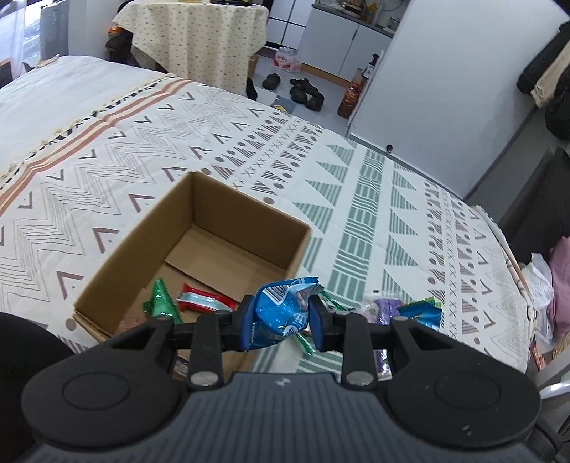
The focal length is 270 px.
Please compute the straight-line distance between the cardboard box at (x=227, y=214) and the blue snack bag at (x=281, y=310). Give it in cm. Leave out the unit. 19
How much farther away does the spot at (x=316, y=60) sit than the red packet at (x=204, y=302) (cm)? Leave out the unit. 193
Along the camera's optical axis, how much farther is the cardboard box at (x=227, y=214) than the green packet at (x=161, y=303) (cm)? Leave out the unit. 7
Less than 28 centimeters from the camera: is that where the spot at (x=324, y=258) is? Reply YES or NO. NO
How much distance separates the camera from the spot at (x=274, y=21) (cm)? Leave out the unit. 236
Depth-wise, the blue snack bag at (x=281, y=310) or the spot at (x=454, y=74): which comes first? blue snack bag at (x=281, y=310)
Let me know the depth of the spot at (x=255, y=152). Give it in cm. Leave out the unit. 51
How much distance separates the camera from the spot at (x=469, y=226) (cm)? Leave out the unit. 55
